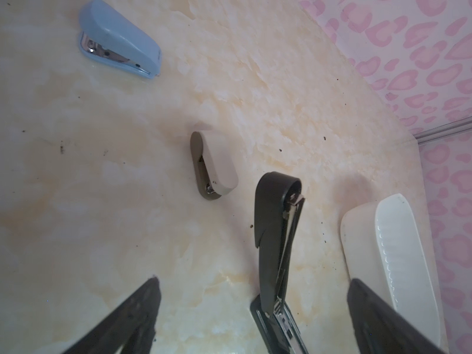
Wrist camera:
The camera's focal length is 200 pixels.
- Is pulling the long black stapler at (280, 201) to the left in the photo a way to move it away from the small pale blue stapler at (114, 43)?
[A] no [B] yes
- A
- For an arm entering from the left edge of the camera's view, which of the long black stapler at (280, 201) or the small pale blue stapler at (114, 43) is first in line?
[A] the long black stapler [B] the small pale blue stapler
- B
